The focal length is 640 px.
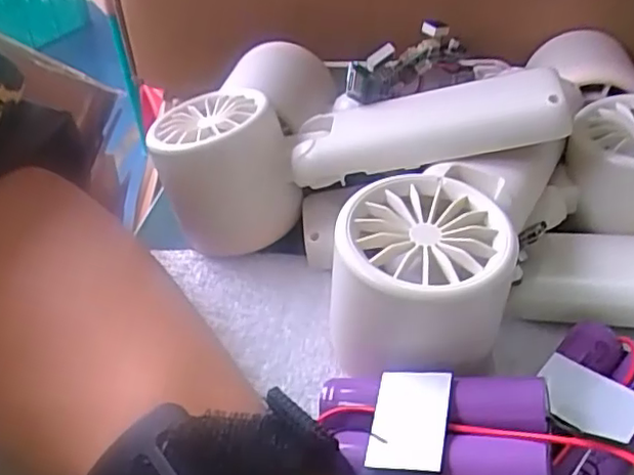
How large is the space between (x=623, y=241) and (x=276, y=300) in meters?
0.136

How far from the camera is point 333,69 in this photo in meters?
0.347

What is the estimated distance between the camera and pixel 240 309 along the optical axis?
24.9 cm

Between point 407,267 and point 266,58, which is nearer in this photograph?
point 407,267

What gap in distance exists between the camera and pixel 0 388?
0.552 ft

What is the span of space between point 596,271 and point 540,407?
0.276 feet

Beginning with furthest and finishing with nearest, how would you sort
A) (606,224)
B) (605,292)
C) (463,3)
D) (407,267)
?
1. (463,3)
2. (606,224)
3. (605,292)
4. (407,267)

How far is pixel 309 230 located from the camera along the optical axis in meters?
0.264

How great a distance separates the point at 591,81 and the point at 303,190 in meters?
0.147

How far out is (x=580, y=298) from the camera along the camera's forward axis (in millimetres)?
235

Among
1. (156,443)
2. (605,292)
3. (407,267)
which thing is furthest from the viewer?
(605,292)

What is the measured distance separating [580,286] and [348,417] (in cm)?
10.6

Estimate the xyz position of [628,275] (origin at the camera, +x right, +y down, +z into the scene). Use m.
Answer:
(0.114, 0.014, 0.235)

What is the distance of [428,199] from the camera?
0.211 meters

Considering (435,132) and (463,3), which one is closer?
(435,132)

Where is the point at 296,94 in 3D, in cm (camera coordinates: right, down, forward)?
(-1.2, -8.5, 38.3)

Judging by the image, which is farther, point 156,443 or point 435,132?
point 435,132

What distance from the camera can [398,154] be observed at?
0.783ft

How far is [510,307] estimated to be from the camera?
240 mm

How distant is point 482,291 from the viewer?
177 millimetres

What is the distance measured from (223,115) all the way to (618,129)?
0.161m

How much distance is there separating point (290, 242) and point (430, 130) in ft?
0.256

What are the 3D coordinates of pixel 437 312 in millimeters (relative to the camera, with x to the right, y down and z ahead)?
(34, 21, 179)
